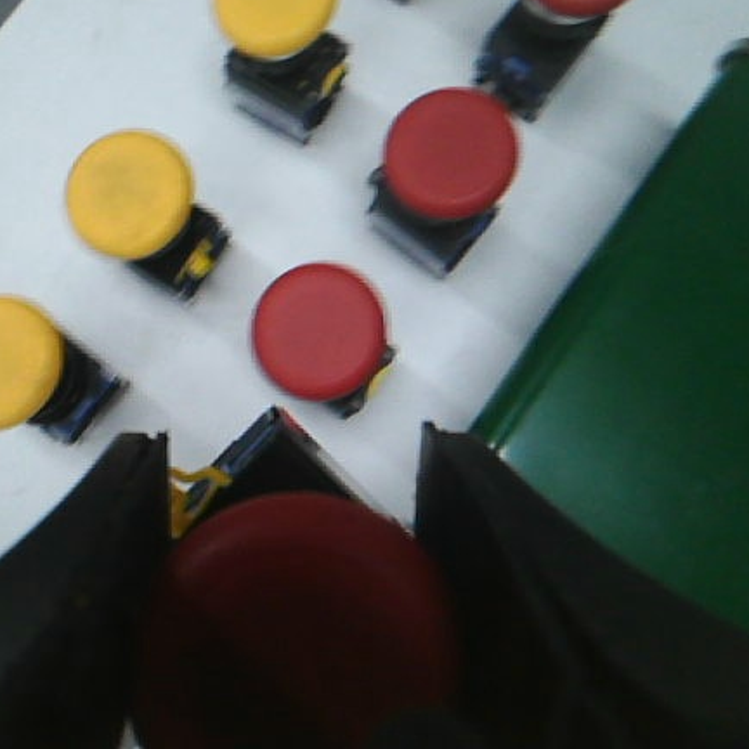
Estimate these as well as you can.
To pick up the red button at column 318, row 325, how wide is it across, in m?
0.037

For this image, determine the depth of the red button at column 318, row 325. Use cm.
23.4

